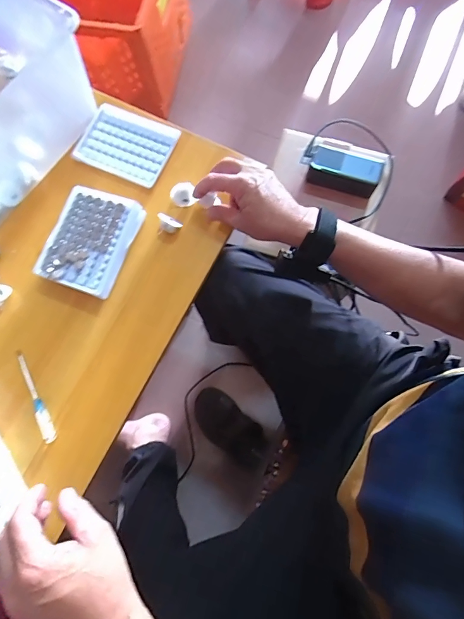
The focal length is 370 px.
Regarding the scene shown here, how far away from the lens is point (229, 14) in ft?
3.358

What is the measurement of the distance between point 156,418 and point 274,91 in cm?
117.7

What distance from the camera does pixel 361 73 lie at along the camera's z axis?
4.291 feet

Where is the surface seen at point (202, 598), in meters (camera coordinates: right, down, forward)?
(-0.036, 0.356, 0.470)

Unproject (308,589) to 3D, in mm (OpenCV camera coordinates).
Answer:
(98, 359, 487)

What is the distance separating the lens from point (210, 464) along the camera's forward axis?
2.917 ft

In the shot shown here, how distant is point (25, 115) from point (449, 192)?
3.166ft

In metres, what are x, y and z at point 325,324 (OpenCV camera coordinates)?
(0.125, 0.020, 0.496)

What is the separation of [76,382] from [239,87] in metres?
1.201

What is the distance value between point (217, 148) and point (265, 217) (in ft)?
0.506

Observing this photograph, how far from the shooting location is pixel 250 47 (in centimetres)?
117.2

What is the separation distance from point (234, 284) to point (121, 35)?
0.703 meters

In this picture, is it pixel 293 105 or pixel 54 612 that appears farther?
pixel 293 105

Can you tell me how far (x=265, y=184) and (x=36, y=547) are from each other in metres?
0.414

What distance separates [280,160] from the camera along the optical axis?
72.3cm

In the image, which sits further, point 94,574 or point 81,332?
point 81,332

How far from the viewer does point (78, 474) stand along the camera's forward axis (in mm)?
428

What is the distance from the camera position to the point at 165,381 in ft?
2.921

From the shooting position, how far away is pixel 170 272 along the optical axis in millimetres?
495

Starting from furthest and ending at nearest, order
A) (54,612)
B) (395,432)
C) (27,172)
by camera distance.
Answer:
(27,172) > (395,432) > (54,612)

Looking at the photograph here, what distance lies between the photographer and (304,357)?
52.4cm

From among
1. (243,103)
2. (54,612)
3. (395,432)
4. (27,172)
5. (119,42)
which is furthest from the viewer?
(243,103)
